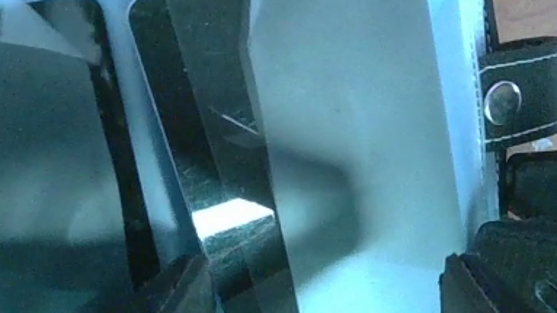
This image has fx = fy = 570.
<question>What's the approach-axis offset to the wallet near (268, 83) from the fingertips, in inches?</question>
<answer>Approximately 0.4 in.</answer>
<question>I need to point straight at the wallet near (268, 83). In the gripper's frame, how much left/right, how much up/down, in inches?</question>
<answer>0.4 in left, then 1.3 in up.</answer>
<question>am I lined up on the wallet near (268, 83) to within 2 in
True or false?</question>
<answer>True.</answer>
